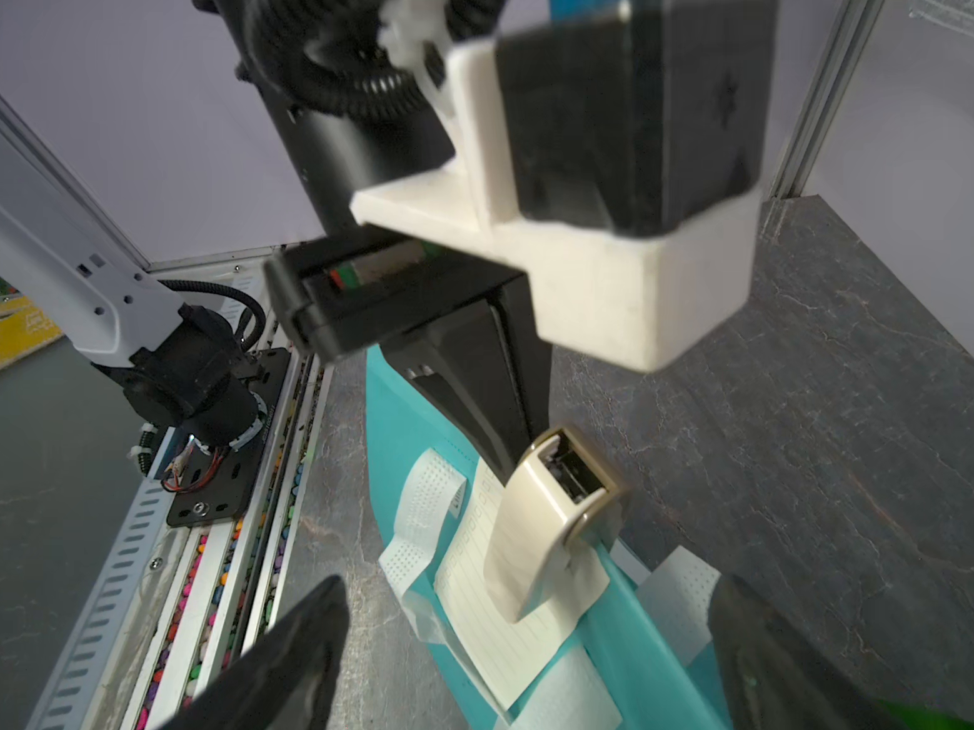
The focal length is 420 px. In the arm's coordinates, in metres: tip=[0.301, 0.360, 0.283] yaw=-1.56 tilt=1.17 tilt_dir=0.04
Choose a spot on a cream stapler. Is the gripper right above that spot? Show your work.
Cream stapler: at (547, 519)
Where the gripper would land: (551, 702)
Gap right in the image ~ 0.004 m
Gap up in the image ~ 0.025 m
Image right, in the arm's axes = (cos(yaw), sin(yaw)) = (cos(-1.56), sin(-1.56)) = (0.011, -1.000)
Image up, in the arm's axes = (-sin(yaw), cos(yaw)) = (1.000, 0.011)
Move = gap right * image right + gap up * image up = 0.004 * (0.011, -1.000) + 0.025 * (1.000, 0.011) = (0.025, -0.004) m
Goal = tip + move = (0.301, 0.360) + (0.025, -0.004) = (0.326, 0.356) m
Length of the move = sqrt(0.025**2 + (-0.004)**2) = 0.025 m
Lined up (within 0.02 m)? 0.025 >= 0.02, so no
